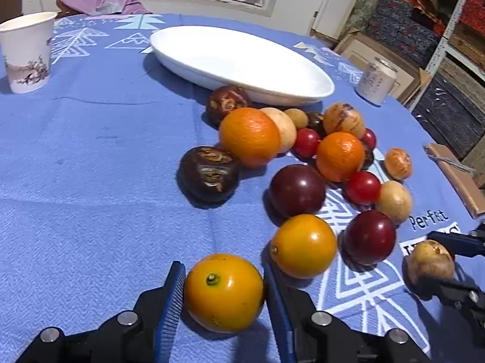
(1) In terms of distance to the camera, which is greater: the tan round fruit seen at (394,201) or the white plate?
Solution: the white plate
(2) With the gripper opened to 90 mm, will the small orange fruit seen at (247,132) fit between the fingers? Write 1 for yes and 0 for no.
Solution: 1
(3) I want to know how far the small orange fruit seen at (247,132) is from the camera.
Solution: 178 mm.
